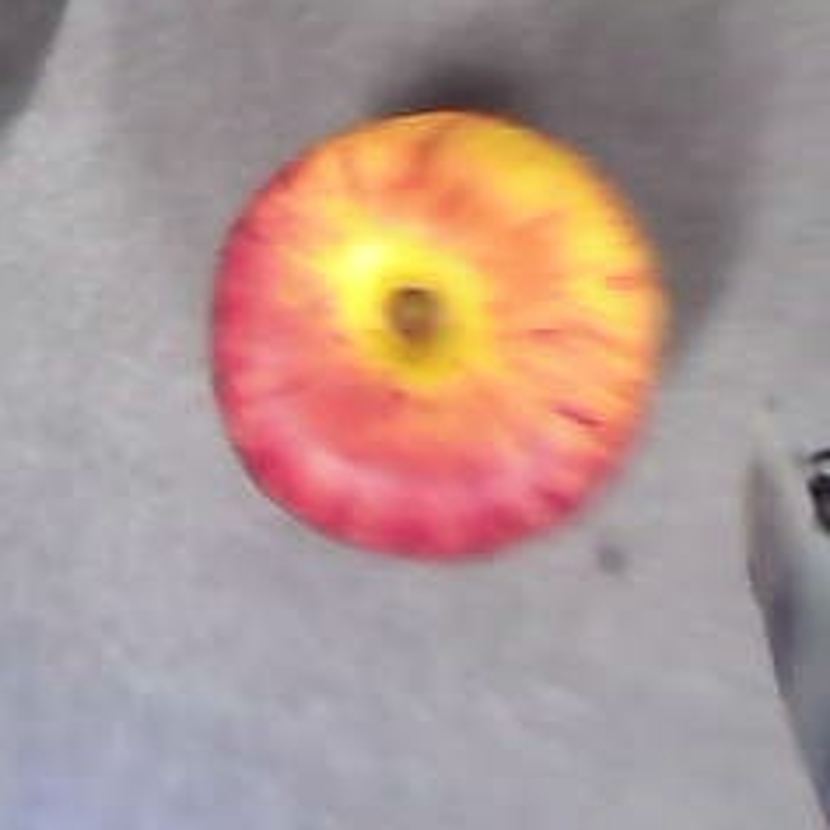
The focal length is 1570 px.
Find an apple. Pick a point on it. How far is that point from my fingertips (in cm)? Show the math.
Where the fingertips would meet: pixel (295, 488), depth ≈ 13.4 cm
Apple: pixel (436, 292), depth ≈ 23.4 cm
Forward = object depth - fingertip depth = 23.4 - 13.4 = 10.0 cm
Right of the fingertips ≈ 2.1 cm
Down from the fingertips ≈ -1.0 cm
Straight-line distance = √(forward² + right² + down²) = √(10.0² + 2.1² + (-1.0)²) = 10.3 cm
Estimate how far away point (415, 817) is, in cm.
28.6
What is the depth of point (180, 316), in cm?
29.8
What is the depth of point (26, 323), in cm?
30.0
